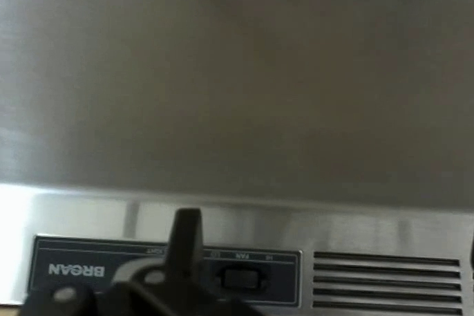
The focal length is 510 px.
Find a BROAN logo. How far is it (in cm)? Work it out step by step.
Pixel: (59, 269)
Opposite edges: (48, 268), (104, 271)
Span in pixels = √((104 − 48)² + (271 − 268)²) = 56 px
Actual span ≈ 3.0 cm
Depth = focal length × actual span ÷ span in pixels = 510 × 3.0 ÷ 56 = 27.3 cm
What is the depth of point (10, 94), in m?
0.215
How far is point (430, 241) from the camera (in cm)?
28.4
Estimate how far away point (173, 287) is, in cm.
11.0
